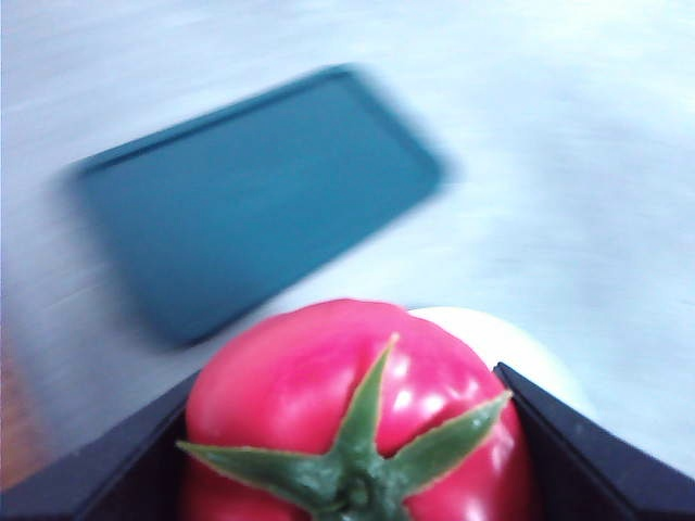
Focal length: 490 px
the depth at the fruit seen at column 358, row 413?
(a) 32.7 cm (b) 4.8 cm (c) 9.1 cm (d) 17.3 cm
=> c
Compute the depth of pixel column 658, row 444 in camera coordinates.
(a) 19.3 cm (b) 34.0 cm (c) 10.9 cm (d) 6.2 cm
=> b
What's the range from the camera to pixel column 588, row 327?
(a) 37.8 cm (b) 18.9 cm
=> a
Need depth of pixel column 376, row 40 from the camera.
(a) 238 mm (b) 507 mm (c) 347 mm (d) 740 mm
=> b
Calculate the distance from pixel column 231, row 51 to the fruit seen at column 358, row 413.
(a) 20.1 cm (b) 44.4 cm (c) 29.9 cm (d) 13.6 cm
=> b
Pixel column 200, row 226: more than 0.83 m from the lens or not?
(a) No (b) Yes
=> a
